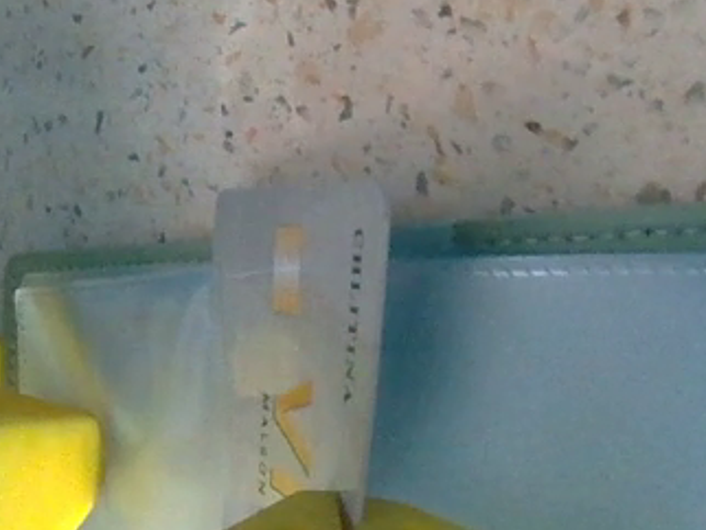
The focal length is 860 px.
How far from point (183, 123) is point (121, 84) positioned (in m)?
0.019

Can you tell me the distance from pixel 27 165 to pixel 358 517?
0.394ft

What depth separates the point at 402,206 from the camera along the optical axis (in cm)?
11.7

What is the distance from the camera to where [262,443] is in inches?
4.09

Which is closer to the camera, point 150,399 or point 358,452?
point 358,452

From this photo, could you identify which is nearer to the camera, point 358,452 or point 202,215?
point 358,452

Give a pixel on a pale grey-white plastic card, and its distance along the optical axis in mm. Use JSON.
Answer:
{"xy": [297, 296], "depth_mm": 102}

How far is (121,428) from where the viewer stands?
0.465 ft

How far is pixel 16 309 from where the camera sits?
16.9cm

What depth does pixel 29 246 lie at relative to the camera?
174 mm

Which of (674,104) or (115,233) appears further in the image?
(115,233)

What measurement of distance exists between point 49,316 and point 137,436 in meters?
0.034

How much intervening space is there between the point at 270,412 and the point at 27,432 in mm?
40

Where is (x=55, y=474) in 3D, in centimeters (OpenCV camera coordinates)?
(-4.4, 3.1, 12.8)

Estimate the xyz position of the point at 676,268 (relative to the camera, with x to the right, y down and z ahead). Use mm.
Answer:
(35, 0, 95)

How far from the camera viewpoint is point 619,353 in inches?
3.90

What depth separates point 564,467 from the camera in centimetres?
10.3

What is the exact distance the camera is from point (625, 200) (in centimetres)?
9.8
